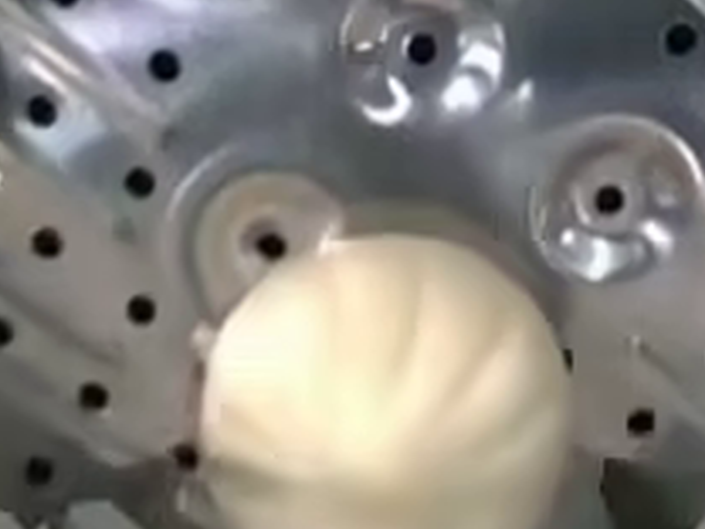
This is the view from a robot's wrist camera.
please estimate depth for the point at (255, 137) 0.234 meters
what depth is the point at (177, 83) at 0.230 meters
0.12 meters — is the point at (99, 245) closer than that to the camera? Return a boolean. false
From the camera, how far is the point at (676, 232)? 0.243 meters
What's the distance from my viewpoint to the point at (533, 289)? 0.245 meters
